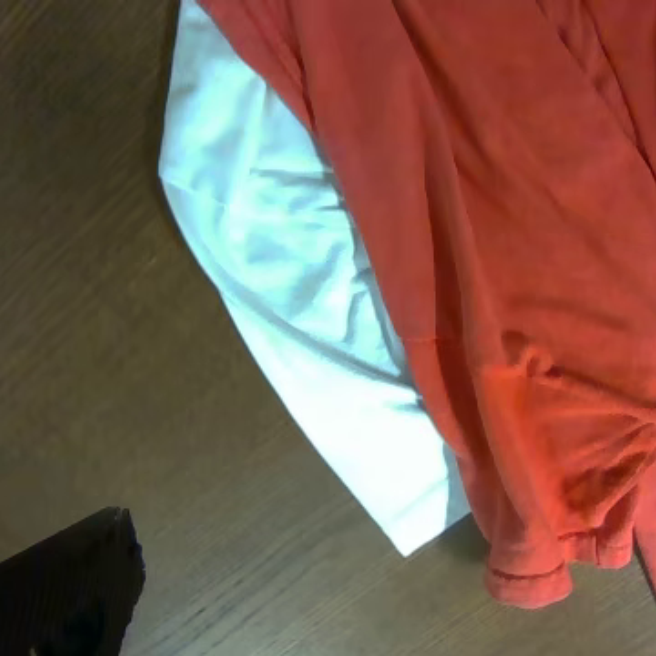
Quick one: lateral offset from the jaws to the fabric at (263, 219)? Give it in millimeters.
Left 68mm.
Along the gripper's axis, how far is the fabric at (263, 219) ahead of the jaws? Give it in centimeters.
18.6cm.
